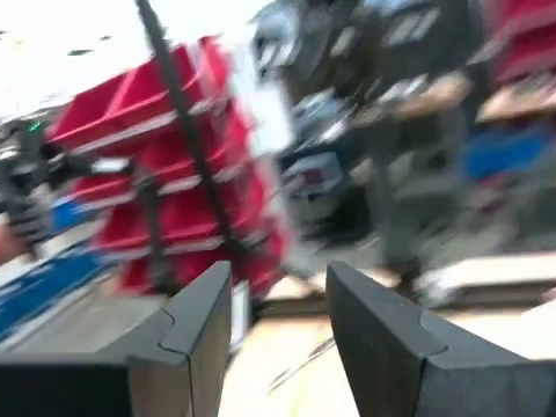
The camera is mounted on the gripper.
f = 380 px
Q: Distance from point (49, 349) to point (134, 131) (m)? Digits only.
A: 1.636
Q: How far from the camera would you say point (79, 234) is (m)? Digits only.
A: 2.810
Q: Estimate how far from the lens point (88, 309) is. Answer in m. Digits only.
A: 2.723
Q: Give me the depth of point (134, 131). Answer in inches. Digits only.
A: 78.1
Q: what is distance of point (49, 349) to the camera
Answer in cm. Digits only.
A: 240.1
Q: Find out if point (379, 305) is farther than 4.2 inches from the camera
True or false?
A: False.
